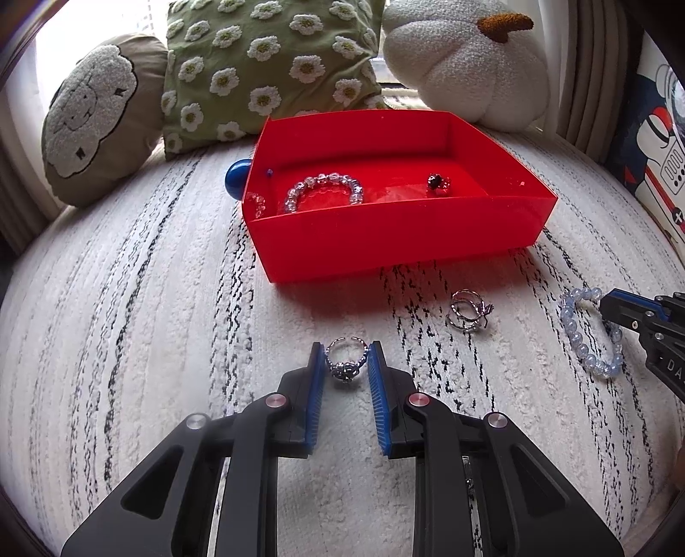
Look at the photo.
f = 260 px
(1) Estimate the distance that separates point (x=501, y=120) and point (x=516, y=131). Report lengths in cm.
Solution: About 5.4cm.
(2) Estimate the distance that separates point (x=263, y=341) and point (x=218, y=174). Report lengths in cm.
Solution: About 23.7cm.
(3) Estimate the distance that separates point (x=219, y=325) and point (x=484, y=277). Report lengths in cm.
Solution: About 17.4cm.
(4) Does the gap between the lens and point (x=484, y=277) exceed 40cm? True or false?
Solution: False.
(5) Which lies at a shorter distance from the camera: point (x=516, y=131) or point (x=219, y=325)?
Solution: Point (x=219, y=325).
(6) Point (x=399, y=289) — depth? Report lengths in cm.
Solution: About 15.7cm.
(7) quick q: point (x=263, y=341) under 30cm from the cam? True or false?
Solution: True.
(8) Point (x=218, y=174) nearer to the lens than point (x=501, y=120)? True or false?
Solution: True.
